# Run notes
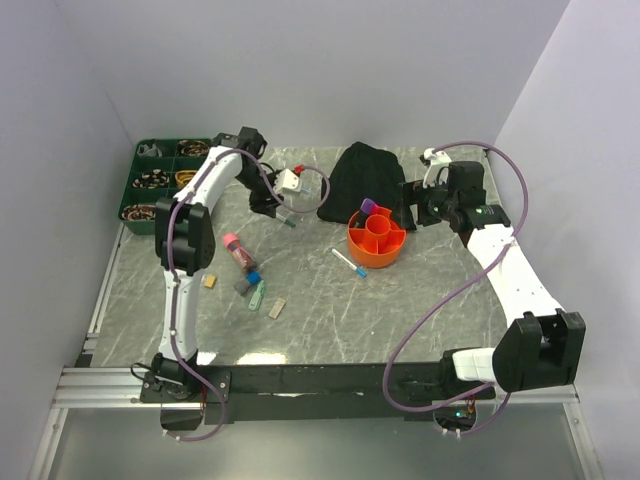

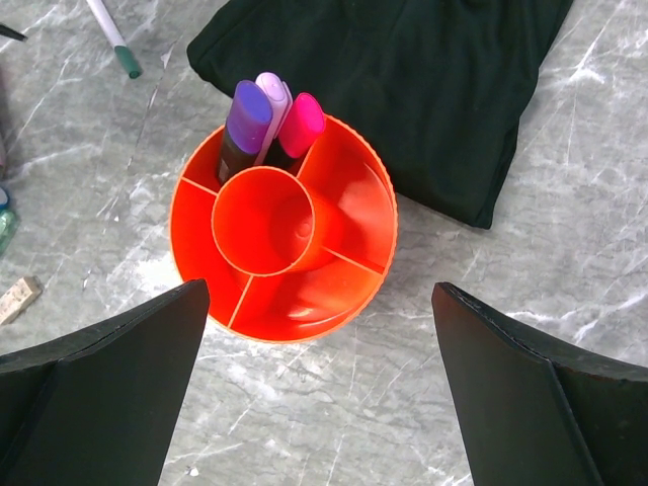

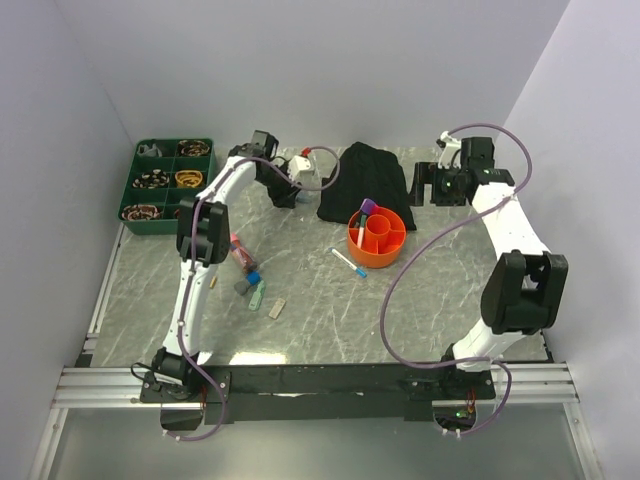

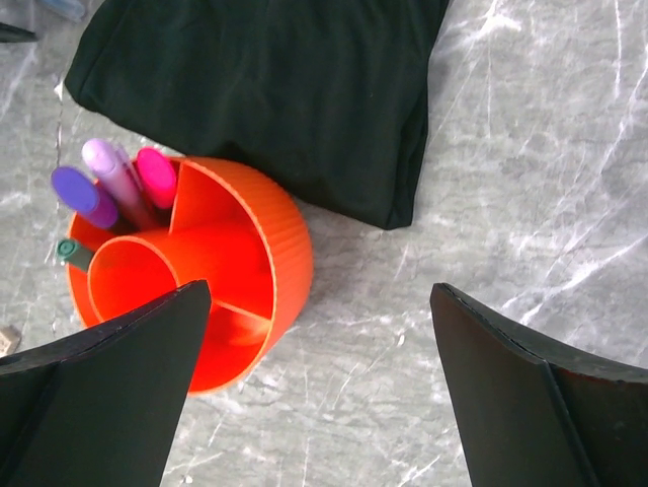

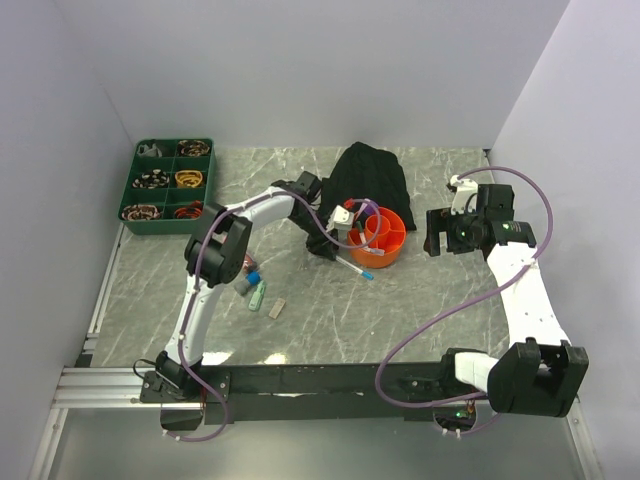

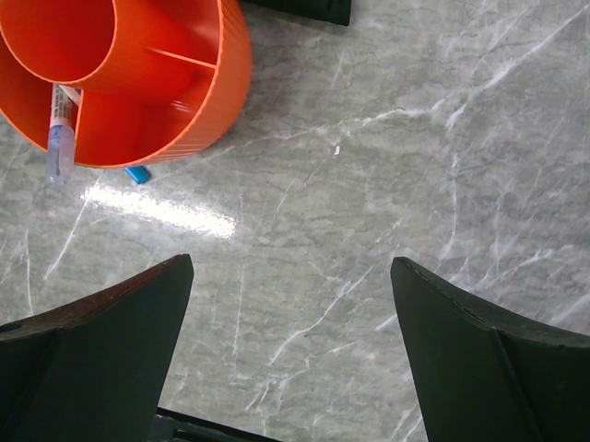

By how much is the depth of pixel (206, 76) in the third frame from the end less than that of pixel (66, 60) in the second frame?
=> 11.0 cm
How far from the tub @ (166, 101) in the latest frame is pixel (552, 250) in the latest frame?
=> 31.7 cm
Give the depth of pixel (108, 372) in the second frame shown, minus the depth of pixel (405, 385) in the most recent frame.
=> -23.6 cm
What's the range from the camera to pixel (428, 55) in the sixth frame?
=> 26.7 cm
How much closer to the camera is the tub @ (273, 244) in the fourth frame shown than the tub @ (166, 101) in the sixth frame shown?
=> 3.8 cm
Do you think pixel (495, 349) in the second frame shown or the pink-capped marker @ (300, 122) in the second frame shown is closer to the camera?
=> pixel (495, 349) in the second frame shown
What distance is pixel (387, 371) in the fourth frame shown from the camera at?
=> 31.3 cm
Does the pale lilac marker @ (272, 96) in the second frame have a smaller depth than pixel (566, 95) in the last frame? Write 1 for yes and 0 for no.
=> 1
